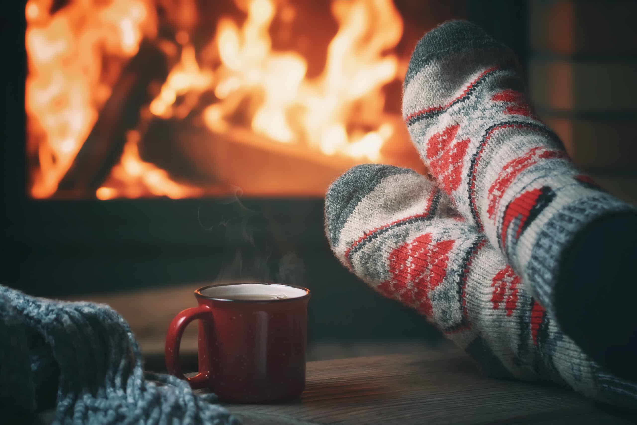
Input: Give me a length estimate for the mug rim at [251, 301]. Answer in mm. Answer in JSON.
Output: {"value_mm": 89}
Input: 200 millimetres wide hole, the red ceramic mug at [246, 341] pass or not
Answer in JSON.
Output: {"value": true}
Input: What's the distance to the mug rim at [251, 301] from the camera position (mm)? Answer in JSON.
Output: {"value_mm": 617}
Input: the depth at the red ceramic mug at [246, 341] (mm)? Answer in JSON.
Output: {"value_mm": 621}
